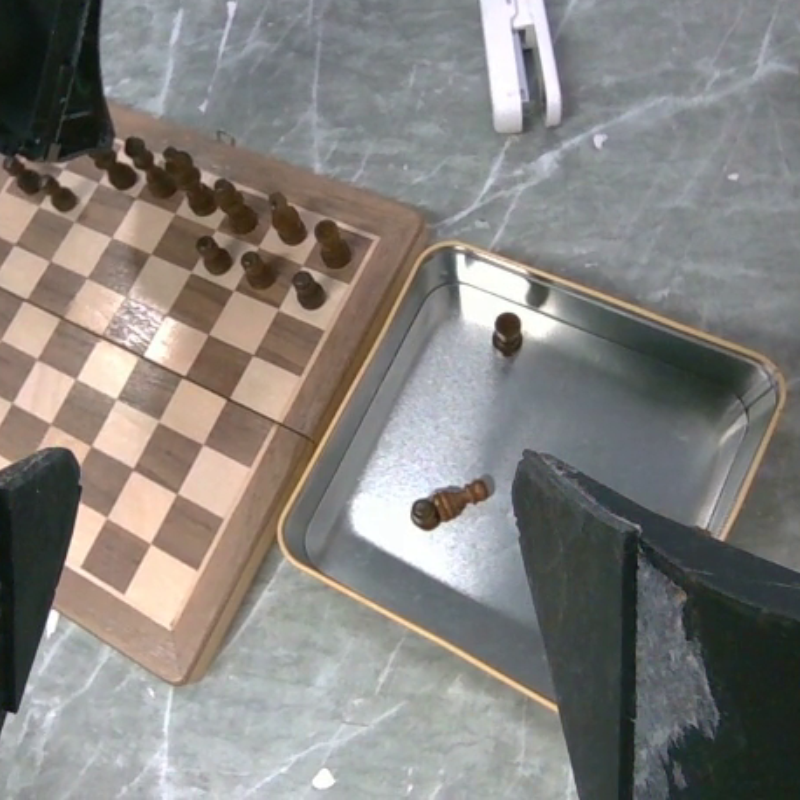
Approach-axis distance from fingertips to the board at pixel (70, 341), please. 22.7 cm
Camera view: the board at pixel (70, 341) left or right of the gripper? Left
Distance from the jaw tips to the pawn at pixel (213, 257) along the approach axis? 25.4 cm
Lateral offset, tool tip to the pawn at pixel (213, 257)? Left by 5.8 cm
